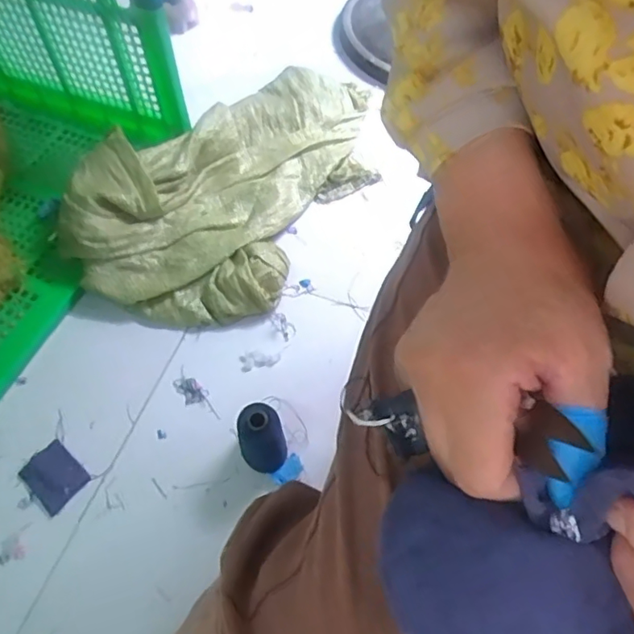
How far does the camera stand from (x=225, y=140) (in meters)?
0.99

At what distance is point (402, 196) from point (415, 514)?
0.84 m

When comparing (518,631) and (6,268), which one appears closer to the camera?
(518,631)

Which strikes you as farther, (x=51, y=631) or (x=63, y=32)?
(x=63, y=32)

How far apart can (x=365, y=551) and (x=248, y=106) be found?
0.94 metres

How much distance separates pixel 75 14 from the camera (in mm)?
906

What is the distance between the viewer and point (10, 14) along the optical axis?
37.74 inches

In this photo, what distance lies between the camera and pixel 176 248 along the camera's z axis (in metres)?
0.87

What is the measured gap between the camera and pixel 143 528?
700 mm

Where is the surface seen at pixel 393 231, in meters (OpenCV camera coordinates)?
(0.133, -0.149, 0.954)

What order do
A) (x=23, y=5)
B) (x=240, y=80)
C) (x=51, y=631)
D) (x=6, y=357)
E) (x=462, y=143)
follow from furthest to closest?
(x=240, y=80) → (x=23, y=5) → (x=6, y=357) → (x=51, y=631) → (x=462, y=143)

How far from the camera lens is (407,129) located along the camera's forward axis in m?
0.29

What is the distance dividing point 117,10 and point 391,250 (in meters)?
0.57

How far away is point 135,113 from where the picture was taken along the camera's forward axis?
1.01 meters

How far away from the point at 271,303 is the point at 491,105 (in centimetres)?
61.1

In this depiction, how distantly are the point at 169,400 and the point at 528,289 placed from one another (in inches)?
25.89

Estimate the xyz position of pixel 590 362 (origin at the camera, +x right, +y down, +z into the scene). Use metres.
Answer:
(0.103, 0.017, 0.206)

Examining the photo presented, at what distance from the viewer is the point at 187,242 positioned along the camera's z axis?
0.87 meters

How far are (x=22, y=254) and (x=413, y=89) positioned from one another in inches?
31.00

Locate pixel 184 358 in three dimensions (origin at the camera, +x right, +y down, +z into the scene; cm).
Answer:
(-19.6, 6.1, 82.3)

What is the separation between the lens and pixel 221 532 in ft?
2.24

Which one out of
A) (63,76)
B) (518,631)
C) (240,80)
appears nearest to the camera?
(518,631)

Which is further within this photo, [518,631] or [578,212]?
[578,212]
